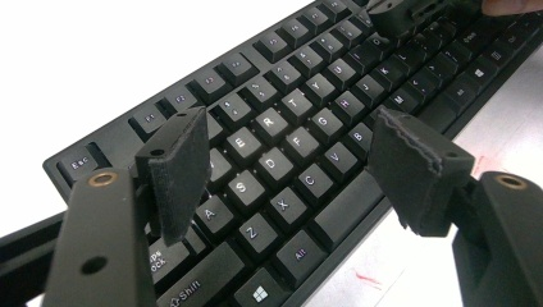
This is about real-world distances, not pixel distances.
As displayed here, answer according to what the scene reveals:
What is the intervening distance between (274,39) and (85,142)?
0.119 m

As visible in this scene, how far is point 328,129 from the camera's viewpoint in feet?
0.487

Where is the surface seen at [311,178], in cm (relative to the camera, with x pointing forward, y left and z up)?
(13.7, -2.0, -1.2)

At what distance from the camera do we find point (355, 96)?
0.164 metres

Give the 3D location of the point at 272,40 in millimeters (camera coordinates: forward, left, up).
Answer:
(169, 0, 69)

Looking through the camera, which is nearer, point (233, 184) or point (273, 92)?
point (233, 184)

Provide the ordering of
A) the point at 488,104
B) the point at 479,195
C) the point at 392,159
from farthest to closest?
the point at 488,104 > the point at 392,159 > the point at 479,195

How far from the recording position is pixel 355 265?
14.1 centimetres

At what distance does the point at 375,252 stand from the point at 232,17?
18.5 centimetres

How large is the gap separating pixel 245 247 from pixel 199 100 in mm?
81

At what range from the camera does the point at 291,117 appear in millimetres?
151

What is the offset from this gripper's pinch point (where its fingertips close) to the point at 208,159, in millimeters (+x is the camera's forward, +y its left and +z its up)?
(4, 30, -7)

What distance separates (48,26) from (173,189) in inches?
7.47

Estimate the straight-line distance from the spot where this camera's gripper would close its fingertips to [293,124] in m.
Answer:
0.046

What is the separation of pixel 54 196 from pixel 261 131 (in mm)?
112

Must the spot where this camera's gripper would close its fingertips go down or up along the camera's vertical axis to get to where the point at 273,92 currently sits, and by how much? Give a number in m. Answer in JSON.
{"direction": "up", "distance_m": 0.029}

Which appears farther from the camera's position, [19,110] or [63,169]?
[19,110]

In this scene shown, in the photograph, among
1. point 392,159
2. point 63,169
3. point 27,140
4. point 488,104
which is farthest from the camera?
point 488,104

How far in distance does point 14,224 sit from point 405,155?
0.576 ft

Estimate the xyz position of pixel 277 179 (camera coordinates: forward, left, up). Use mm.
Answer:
(134, -3, -13)

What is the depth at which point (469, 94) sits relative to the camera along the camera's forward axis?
170 mm

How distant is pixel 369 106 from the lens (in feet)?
0.529

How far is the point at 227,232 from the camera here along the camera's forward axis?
12.6cm

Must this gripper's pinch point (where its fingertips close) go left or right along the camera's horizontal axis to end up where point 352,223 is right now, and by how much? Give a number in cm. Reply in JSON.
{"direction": "right", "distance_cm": 3.4}

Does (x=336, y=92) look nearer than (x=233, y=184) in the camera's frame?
No

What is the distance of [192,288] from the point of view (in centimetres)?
11.3

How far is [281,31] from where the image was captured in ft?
0.578
